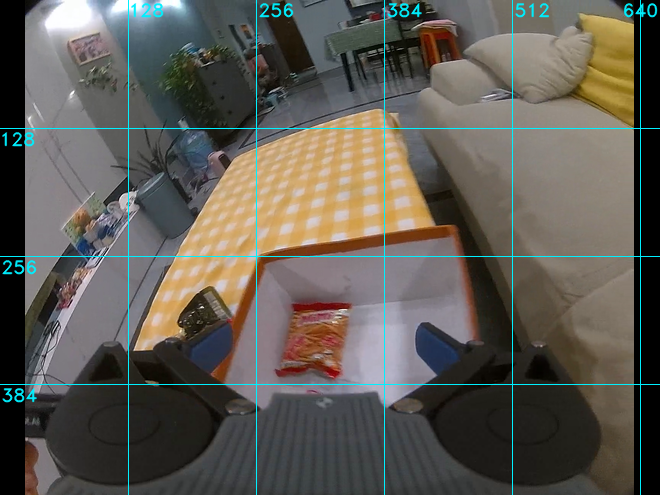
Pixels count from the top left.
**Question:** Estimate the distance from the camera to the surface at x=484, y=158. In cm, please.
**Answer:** 55.0 centimeters.

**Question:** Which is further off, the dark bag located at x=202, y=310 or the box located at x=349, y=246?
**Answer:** The dark bag.

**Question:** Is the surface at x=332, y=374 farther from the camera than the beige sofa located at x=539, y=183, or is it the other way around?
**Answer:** The beige sofa located at x=539, y=183.

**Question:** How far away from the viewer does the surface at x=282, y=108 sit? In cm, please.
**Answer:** 335.8 centimeters.

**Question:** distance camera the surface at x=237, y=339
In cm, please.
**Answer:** 25.9 centimeters.

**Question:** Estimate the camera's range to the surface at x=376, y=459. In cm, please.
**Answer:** 4.1 centimeters.

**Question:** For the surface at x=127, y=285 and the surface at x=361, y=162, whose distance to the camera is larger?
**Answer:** The surface at x=127, y=285.

